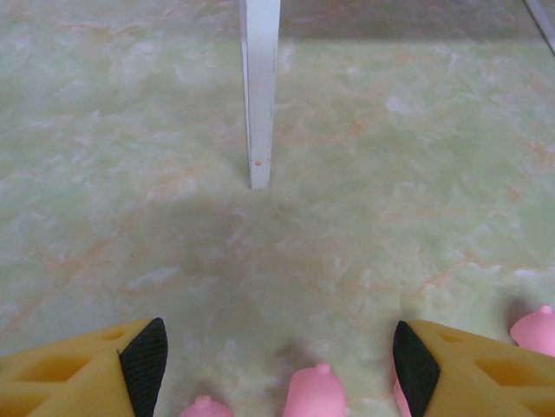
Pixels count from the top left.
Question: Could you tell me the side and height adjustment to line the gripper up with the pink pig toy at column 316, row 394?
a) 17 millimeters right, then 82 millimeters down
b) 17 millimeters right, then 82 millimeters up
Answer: a) 17 millimeters right, then 82 millimeters down

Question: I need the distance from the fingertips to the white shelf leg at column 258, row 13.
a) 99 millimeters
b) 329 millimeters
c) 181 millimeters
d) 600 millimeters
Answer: a) 99 millimeters

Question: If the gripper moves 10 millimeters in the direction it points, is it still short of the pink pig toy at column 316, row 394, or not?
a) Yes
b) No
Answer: a) Yes

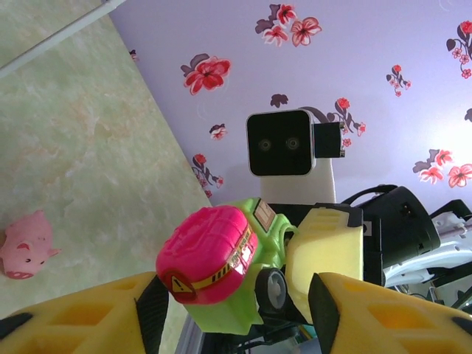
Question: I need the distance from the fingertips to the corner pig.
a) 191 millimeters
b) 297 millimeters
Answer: a) 191 millimeters

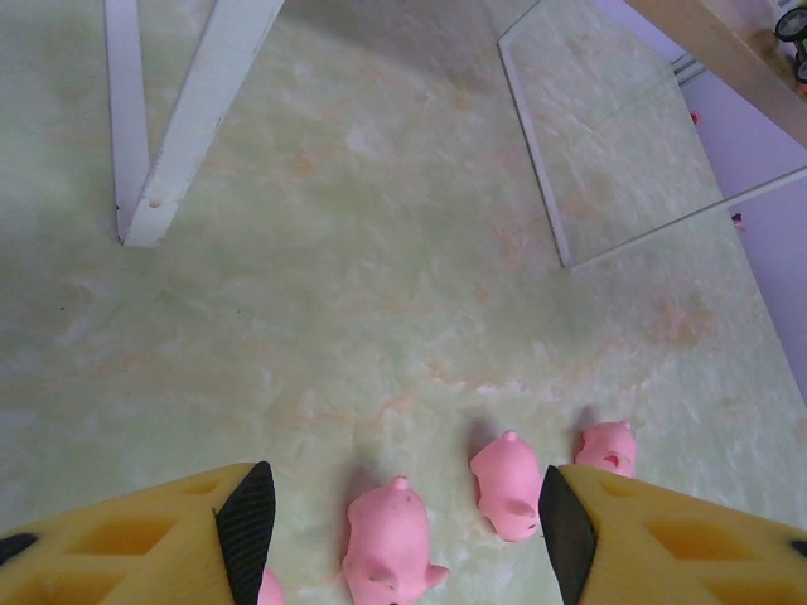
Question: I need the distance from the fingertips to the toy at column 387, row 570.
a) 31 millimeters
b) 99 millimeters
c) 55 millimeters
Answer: b) 99 millimeters

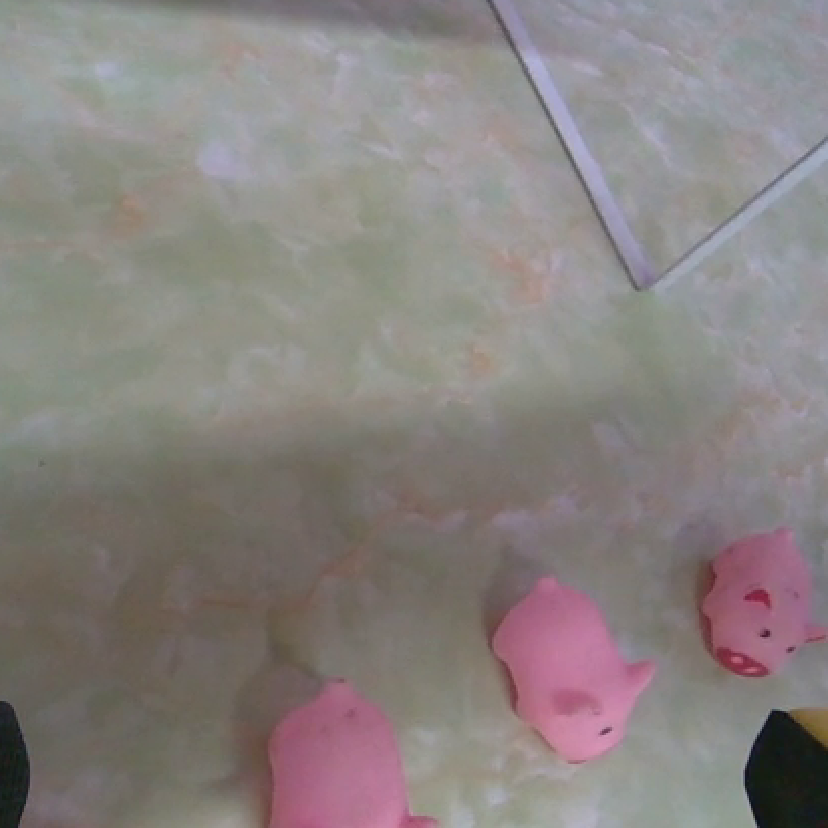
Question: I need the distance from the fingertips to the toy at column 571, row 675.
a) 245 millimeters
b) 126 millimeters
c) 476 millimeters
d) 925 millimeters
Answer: b) 126 millimeters

